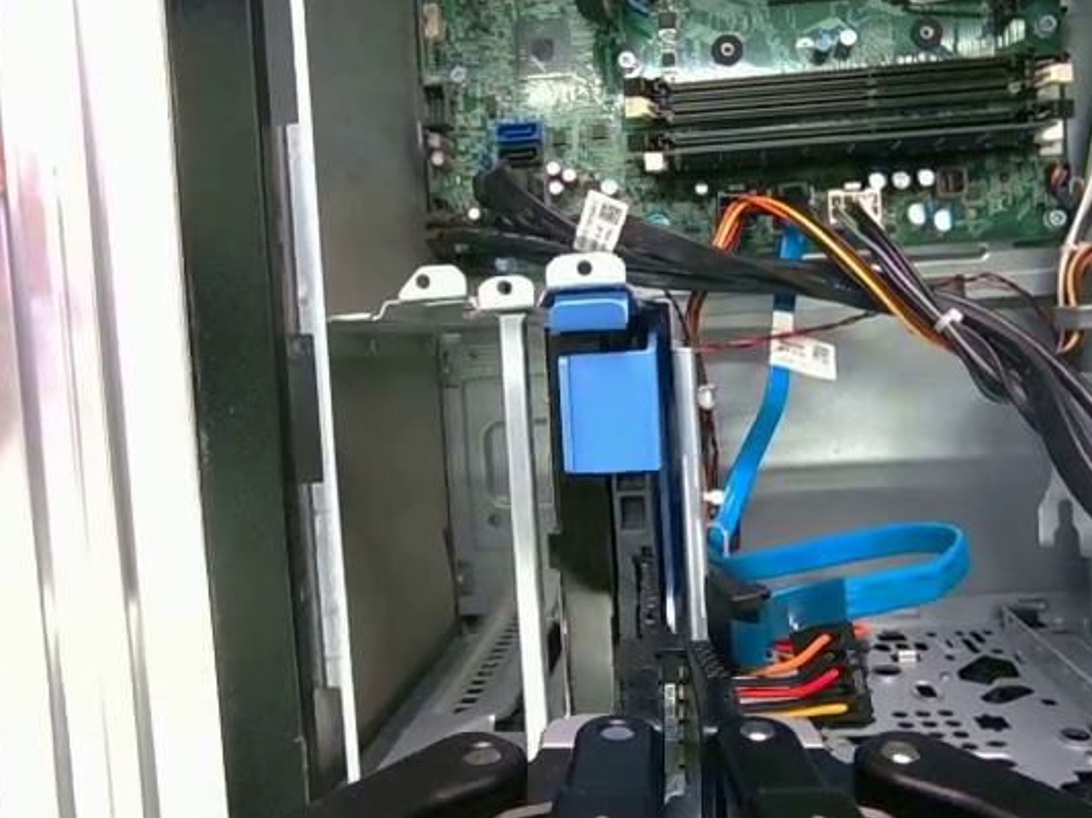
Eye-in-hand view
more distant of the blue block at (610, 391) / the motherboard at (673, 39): The motherboard.
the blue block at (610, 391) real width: 22 mm.
